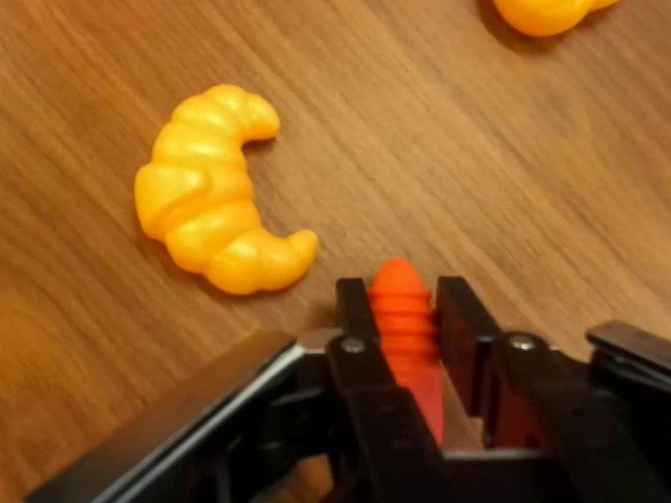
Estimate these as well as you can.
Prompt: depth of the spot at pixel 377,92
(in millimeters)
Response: Its depth is about 205mm.

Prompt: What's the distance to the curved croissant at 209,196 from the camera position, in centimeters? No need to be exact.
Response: Approximately 17cm.

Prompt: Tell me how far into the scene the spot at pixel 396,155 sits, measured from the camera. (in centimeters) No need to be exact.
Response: The spot at pixel 396,155 sits about 20cm away.

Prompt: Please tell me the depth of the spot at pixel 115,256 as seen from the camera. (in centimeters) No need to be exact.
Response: The spot at pixel 115,256 sits about 18cm away.

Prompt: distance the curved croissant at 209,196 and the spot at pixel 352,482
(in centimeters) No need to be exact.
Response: About 10cm, straight-line.

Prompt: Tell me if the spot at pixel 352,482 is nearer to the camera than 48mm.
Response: Nope.

